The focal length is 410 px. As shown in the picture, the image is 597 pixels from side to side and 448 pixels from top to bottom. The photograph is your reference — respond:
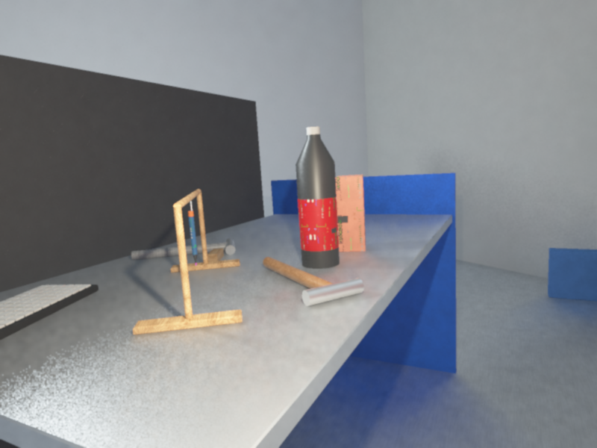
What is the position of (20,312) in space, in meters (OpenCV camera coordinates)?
(-0.469, 0.149, 0.697)

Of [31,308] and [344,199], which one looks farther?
[344,199]

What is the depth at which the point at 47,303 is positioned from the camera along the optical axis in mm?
740

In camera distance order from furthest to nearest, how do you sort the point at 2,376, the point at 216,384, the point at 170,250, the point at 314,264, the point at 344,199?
the point at 170,250
the point at 344,199
the point at 314,264
the point at 2,376
the point at 216,384

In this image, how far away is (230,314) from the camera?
2.096 feet

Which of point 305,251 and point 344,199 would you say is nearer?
point 305,251

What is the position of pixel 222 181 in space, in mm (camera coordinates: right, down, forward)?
(-314, -176, 1697)

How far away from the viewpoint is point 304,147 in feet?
2.99

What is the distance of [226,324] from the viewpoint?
0.63 m

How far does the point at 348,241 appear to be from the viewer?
3.495ft

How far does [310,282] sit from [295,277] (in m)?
0.06

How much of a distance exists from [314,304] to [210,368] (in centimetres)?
23.9

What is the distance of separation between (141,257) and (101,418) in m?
0.75

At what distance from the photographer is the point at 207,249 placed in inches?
45.29

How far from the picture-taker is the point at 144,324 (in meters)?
0.62

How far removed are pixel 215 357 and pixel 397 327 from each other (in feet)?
4.50

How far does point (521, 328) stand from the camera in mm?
2056

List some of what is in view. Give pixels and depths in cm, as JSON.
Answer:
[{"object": "box", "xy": [351, 213], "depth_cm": 105.3}, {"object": "pen", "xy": [192, 235], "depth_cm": 78.9}, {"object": "hammer", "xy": [174, 251], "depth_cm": 113.4}]
